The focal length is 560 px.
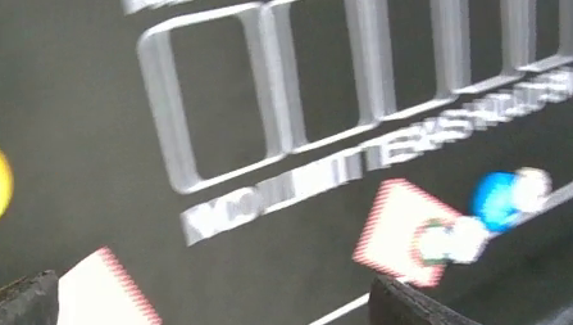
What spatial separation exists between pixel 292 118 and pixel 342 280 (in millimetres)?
126

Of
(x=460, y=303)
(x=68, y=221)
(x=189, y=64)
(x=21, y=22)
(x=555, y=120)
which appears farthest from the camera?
(x=555, y=120)

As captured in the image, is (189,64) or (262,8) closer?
(189,64)

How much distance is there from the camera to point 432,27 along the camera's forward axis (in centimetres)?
41.8

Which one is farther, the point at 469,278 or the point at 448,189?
the point at 469,278

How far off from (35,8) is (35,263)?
12.6cm

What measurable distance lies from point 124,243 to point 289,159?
11.8cm

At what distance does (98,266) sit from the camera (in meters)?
0.290

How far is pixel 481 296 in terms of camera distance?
0.502m

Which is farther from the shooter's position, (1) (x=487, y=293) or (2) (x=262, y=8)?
(1) (x=487, y=293)

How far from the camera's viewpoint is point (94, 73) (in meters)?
0.278

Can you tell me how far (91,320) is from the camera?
0.291m

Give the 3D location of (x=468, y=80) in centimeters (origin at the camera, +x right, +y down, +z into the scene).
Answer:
(13.7, -6.1, 44.9)

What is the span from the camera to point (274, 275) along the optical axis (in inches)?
14.29

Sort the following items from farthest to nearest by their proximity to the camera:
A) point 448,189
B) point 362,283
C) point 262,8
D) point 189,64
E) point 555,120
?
point 555,120 → point 448,189 → point 362,283 → point 262,8 → point 189,64

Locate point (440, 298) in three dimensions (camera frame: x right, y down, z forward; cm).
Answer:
(12.7, 11.4, 46.9)

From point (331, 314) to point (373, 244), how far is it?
0.060 m

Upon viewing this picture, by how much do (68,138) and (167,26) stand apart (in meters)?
0.080

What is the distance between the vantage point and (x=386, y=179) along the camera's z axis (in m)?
0.411

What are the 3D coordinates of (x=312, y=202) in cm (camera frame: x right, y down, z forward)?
(1.6, 2.7, 37.4)

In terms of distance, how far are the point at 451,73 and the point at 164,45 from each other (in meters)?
0.232

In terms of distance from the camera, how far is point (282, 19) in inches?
13.45

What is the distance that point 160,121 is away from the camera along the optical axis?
302mm
